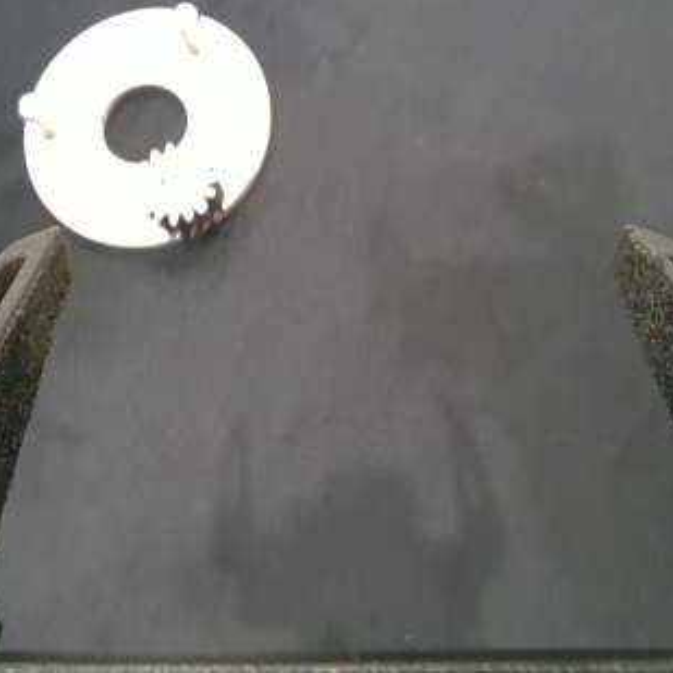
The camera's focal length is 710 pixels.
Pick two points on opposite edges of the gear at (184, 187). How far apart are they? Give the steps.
Actual size ≈ 3.8 cm
Edge pixels: (162, 224), (199, 163)
Size in pixels = √((199 - 162)² + (224 - 163)²) = 71 px
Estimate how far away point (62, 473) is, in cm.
35.4
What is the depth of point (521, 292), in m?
0.34
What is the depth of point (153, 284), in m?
0.37
